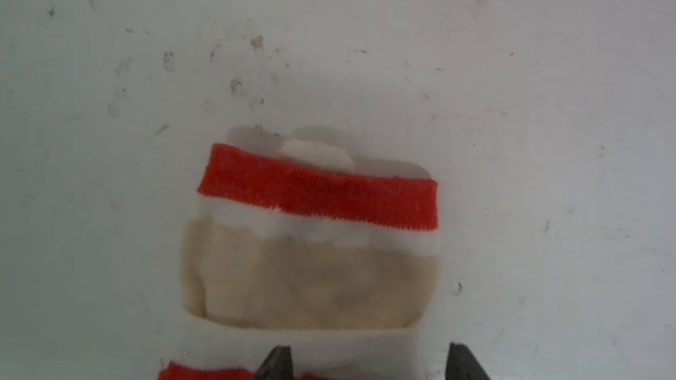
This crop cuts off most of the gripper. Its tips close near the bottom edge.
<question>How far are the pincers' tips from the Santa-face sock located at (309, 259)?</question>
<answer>3.2 centimetres</answer>
